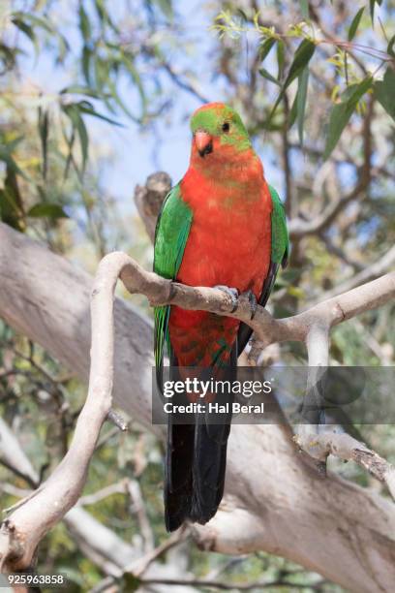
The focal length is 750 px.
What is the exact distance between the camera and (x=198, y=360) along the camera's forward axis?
282 cm

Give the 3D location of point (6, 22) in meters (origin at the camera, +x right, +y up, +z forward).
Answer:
(-0.95, 1.36, 3.75)

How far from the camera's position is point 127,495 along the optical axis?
5164mm

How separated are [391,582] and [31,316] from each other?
1.71 m

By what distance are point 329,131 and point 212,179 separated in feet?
1.42

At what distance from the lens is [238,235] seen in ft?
8.54

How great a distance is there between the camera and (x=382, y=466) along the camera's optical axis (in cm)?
157

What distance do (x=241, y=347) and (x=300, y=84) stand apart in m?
0.98

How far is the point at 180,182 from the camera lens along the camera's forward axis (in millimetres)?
2752

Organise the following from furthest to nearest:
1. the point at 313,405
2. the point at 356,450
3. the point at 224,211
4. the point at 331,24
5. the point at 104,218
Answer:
the point at 331,24, the point at 104,218, the point at 224,211, the point at 313,405, the point at 356,450

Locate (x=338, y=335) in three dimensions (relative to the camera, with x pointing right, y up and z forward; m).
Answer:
(0.90, -0.25, 4.80)

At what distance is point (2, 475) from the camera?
574cm

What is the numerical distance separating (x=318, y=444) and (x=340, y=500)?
1098mm

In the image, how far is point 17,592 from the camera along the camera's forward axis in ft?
3.74

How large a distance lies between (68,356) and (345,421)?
3.95 ft

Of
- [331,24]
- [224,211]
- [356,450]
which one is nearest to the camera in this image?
[356,450]

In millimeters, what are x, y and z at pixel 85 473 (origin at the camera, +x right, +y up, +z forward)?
(-183, -289, 1235)

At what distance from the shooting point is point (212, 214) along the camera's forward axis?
103 inches

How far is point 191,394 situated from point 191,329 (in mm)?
234

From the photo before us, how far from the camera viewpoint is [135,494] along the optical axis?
4.77 m

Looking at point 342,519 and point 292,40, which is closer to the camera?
point 342,519

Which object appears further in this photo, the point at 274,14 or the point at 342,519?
the point at 274,14

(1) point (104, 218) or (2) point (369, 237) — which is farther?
(2) point (369, 237)
